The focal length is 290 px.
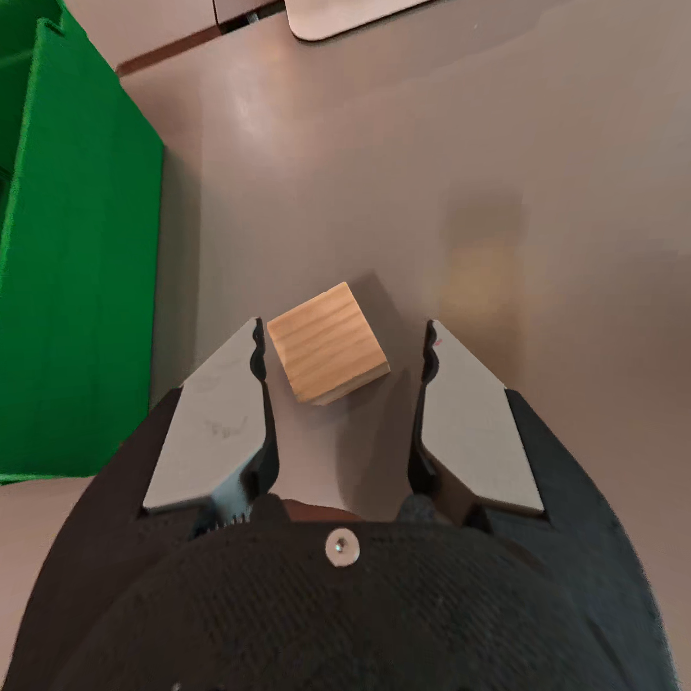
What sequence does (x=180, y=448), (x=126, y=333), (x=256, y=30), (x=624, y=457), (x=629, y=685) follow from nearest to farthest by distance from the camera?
(x=629, y=685)
(x=180, y=448)
(x=624, y=457)
(x=126, y=333)
(x=256, y=30)

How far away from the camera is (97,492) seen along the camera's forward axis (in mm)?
62

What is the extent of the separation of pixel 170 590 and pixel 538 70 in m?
0.345

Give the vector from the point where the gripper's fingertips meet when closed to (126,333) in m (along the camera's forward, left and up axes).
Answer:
(0.050, 0.153, -0.006)

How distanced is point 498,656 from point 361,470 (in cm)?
15.1

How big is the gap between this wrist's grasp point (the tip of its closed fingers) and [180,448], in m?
0.099

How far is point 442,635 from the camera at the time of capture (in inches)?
1.61

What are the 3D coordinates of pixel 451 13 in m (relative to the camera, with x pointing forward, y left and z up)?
(0.242, -0.089, 0.277)

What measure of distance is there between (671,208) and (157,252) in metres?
0.371

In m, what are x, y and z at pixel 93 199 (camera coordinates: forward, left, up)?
(0.185, 0.161, 0.093)

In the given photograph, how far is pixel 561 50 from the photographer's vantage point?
21.7 centimetres

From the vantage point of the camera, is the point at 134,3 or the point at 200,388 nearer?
the point at 200,388

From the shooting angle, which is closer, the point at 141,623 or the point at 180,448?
the point at 141,623

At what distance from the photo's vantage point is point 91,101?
19.2cm

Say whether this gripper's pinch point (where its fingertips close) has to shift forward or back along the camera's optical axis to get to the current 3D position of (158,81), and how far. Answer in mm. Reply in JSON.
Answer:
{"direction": "forward", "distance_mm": 137}

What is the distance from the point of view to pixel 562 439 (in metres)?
0.168

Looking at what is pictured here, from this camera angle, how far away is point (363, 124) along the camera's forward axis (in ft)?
0.777

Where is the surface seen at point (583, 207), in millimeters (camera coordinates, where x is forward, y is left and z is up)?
(192, -158, 91)

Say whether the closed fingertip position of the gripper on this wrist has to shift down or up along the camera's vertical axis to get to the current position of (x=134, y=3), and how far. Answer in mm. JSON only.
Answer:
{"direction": "up", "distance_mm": 366}

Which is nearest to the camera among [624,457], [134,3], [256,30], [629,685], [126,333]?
[629,685]

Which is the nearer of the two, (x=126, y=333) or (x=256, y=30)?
(x=126, y=333)

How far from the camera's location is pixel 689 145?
0.615ft

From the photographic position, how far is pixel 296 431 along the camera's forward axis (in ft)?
0.648

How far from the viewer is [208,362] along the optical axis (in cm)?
10.0

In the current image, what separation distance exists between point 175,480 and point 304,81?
32.7 cm

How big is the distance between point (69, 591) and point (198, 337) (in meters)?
0.196

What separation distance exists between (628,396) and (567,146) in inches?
6.77
